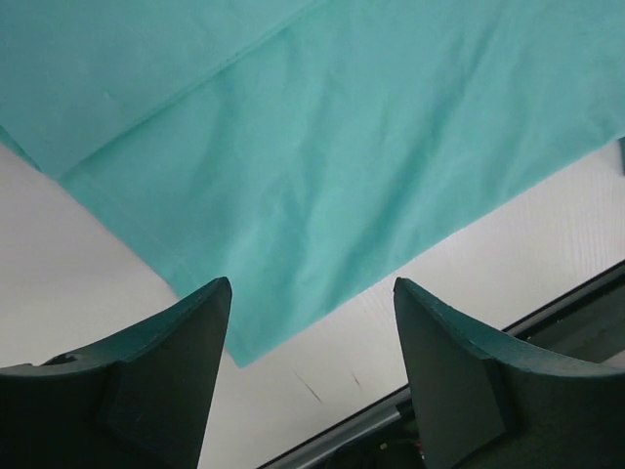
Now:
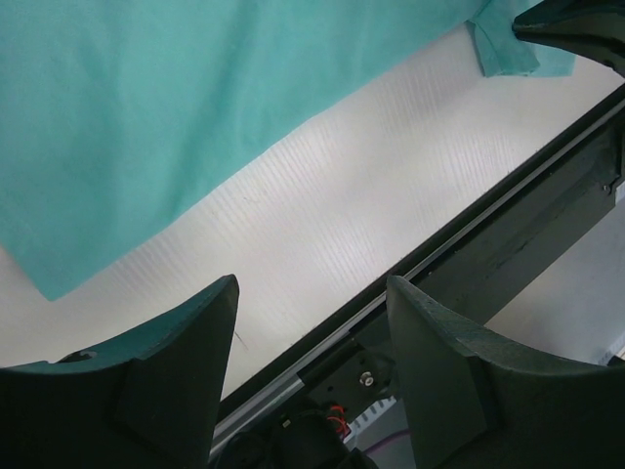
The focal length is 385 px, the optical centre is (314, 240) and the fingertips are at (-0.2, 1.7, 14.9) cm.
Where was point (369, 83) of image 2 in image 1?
[510, 201]
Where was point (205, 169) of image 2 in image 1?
[361, 276]
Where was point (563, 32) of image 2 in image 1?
out of view
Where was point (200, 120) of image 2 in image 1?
[364, 243]
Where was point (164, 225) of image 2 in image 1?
[323, 315]
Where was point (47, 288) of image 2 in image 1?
[239, 358]
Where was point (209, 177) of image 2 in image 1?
[363, 282]
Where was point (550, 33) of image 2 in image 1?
out of view
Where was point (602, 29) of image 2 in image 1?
out of view
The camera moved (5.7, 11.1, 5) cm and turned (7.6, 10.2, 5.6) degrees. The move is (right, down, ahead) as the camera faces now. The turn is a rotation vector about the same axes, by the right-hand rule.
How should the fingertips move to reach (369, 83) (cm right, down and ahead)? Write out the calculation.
Match in image 1: (510, 201)
Lens distortion: small
Corrected for the turn = (510, 201) rotated by (-7.6, -10.2, -5.6) degrees = (427, 239)
Parallax in y = 239 - 83 = 156 px
Pixels from centre = 239 - 240 = -1 px
Depth = (focal length * move down - pixels from centre * move ahead) / parallax = (385 * 11.1 - (-1) * 5) / 156 = (4273.5 - (-5)) / 156 = 4278.5 / 156 = 27.4 cm
Right of the camera = (x - centre x) * depth / focal length = (369 - 314) * 27.4 / 385 = 3.9 cm
Down from the camera = (y - centre y) * depth / focal length = (83 - 240) * 27.4 / 385 = -11.2 cm
Offset = (right, down, depth) - fingertips = (3.9, -11.2, 27.4) - (-0.2, 1.7, 14.9) = (4.1, -12.9, 12.5) cm
Between the fingers? no
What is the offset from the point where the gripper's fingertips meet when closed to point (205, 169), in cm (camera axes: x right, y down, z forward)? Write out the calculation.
Match in image 1: (361, 276)
Lens distortion: small
Corrected for the turn = (361, 276) rotated by (-7.6, -10.2, -5.6) degrees = (298, 327)
Parallax in y = 327 - 169 = 158 px
Pixels from centre = 327 - 240 = 87 px
Depth = (focal length * move down - pixels from centre * move ahead) / parallax = (385 * 11.1 - 87 * 5) / 158 = (4273.5 - 435) / 158 = 3838.5 / 158 = 24.3 cm
Right of the camera = (x - centre x) * depth / focal length = (205 - 314) * 24.3 / 385 = -6.9 cm
Down from the camera = (y - centre y) * depth / focal length = (169 - 240) * 24.3 / 385 = -4.5 cm
Offset = (right, down, depth) - fingertips = (-6.9, -4.5, 24.3) - (-0.2, 1.7, 14.9) = (-6.7, -6.2, 9.4) cm
Between the fingers? no
